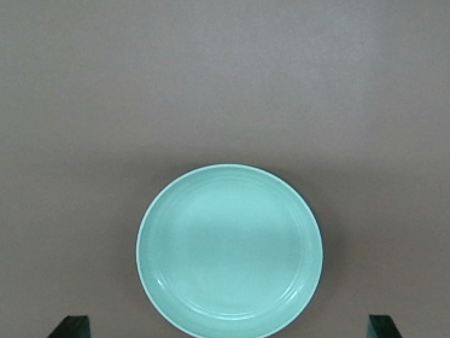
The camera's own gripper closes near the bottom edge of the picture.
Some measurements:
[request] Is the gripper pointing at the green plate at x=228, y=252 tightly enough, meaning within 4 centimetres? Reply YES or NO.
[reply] NO.
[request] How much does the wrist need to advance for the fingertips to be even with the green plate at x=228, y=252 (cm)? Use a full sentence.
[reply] Along the tool axis, the green plate at x=228, y=252 sits beyond the tool tip by 34.8 centimetres.
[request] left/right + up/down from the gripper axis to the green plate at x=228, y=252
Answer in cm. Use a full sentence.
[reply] The in-plane displacement from the gripper axis to the green plate at x=228, y=252 amounts to 2.5 centimetres to the left and 8.4 centimetres down.
